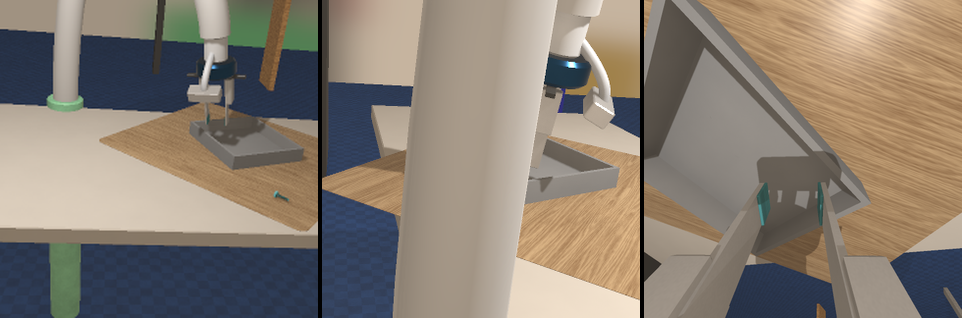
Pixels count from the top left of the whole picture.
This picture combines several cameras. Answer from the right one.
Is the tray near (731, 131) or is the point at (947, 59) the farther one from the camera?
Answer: tray near (731, 131)
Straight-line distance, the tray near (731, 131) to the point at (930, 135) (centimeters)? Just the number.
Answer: 18.2
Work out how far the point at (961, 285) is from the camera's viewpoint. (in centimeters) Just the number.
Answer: 126.5
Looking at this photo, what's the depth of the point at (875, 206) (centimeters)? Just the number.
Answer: 14.3
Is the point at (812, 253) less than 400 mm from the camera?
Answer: yes
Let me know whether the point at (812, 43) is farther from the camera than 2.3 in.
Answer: yes
